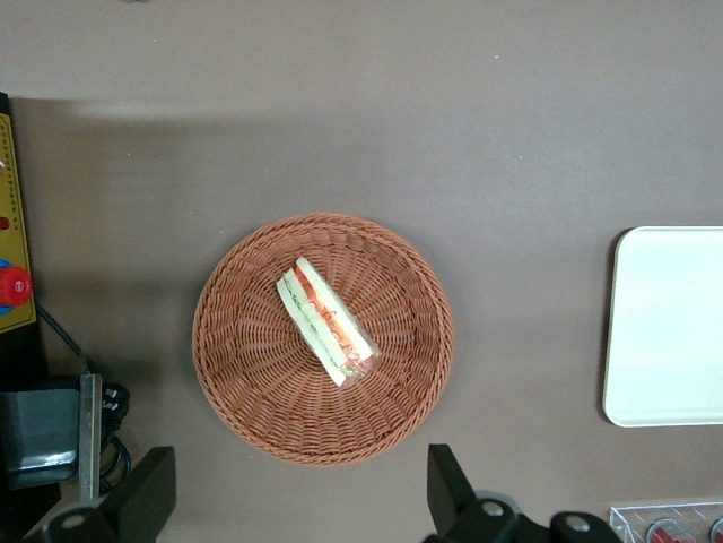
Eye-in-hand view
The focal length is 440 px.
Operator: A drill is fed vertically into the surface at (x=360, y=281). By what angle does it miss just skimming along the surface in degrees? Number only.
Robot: 85
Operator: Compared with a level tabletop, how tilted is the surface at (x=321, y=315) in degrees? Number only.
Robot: 42
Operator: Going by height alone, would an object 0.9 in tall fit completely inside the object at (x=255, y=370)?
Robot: yes
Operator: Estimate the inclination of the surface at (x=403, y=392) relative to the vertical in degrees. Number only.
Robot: 41
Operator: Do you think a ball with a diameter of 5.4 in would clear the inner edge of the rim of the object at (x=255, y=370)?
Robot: yes
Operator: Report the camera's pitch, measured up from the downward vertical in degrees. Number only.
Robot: 7
